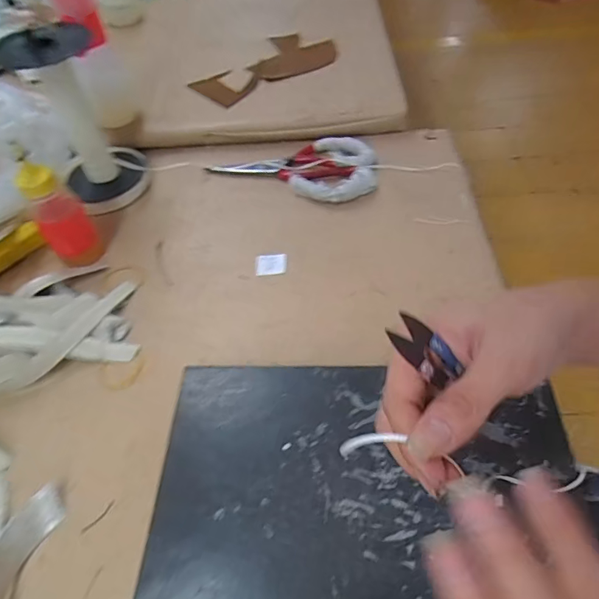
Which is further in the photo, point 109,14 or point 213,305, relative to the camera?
point 109,14

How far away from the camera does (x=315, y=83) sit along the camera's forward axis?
652 millimetres

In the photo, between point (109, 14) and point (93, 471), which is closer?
point (93, 471)

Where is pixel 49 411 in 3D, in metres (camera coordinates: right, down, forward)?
(-0.225, 0.101, 0.412)

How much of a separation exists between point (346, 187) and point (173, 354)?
26.9 cm

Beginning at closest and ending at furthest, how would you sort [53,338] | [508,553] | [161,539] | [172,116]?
[508,553], [161,539], [53,338], [172,116]

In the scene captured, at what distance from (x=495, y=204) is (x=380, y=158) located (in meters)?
1.12

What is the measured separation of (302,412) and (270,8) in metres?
0.86

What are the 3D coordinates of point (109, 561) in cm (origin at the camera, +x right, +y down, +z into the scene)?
(-14.0, 19.3, 33.7)

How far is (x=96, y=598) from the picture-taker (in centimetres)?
32.2

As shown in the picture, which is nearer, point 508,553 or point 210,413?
point 508,553

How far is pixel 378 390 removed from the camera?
1.232 feet

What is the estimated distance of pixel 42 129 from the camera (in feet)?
1.71

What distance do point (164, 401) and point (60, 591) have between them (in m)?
0.15

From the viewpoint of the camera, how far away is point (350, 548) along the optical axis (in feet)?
1.02

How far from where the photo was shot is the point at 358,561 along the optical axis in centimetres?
30.6

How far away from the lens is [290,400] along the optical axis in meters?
0.38

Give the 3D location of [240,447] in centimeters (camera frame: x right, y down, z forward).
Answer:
(-4.7, 11.6, 35.9)

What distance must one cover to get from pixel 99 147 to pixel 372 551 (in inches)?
20.05

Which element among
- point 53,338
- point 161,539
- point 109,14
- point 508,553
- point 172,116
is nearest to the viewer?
point 508,553

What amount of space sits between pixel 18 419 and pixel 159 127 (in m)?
0.41

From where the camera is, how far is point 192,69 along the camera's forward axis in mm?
781

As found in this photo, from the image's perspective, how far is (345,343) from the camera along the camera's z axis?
0.44 m
